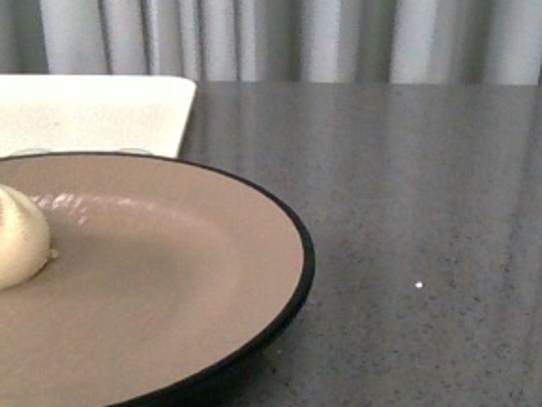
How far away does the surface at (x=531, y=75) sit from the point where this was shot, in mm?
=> 755
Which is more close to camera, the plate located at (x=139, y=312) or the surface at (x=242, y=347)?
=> surface at (x=242, y=347)
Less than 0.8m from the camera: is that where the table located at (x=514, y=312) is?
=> Yes
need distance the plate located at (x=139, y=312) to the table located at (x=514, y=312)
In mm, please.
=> 177
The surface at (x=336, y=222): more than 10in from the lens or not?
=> Yes
